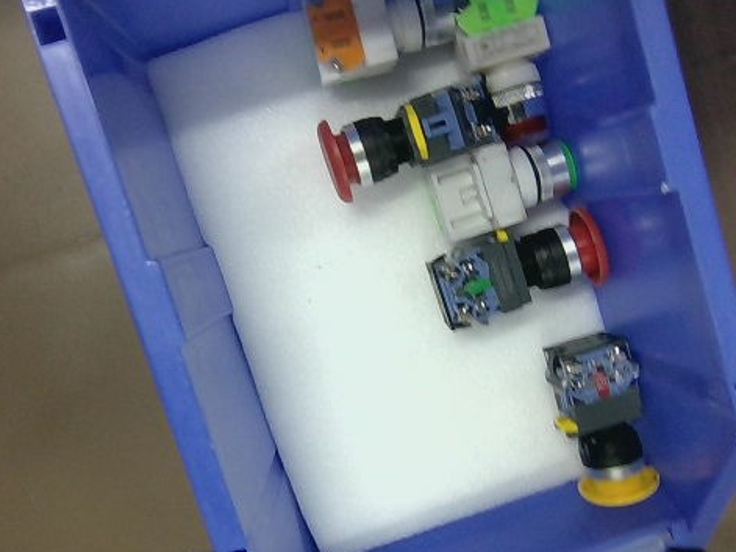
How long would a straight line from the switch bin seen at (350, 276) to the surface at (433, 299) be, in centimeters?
Around 4.3 centimeters, point to point.

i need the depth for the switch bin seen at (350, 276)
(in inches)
The camera is 14.3 inches from the switch bin seen at (350, 276).

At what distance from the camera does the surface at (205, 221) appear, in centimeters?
About 35.7 centimeters.

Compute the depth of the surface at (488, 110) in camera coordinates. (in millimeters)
319 millimeters or so.

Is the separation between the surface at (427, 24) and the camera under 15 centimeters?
No

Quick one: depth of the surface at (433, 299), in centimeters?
Depth: 36.4 centimeters.

